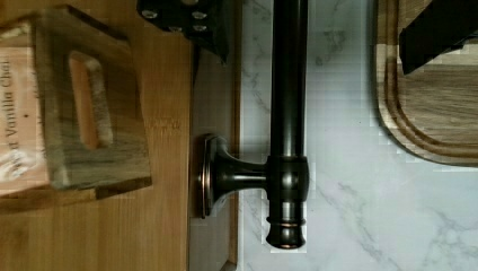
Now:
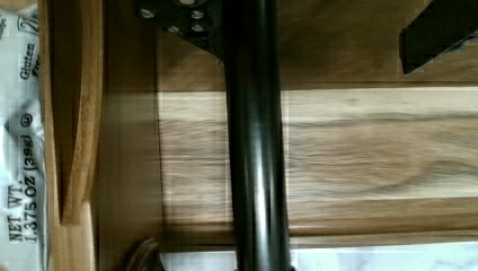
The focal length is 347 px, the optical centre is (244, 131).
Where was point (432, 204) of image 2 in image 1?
out of view
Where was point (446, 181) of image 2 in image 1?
out of view
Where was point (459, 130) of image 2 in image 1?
out of view
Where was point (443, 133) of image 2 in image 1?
out of view
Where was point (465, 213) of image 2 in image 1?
out of view
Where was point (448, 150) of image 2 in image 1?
out of view
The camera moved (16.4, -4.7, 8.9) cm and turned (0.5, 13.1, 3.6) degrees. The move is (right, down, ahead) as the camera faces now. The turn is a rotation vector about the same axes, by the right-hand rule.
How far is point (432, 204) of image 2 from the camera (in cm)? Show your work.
Same point in image 1: out of view, so can't triangulate
Estimated depth ≈ 20.1 cm
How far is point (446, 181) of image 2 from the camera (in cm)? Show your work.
Same point in image 1: out of view, so can't triangulate
Estimated depth ≈ 20.1 cm
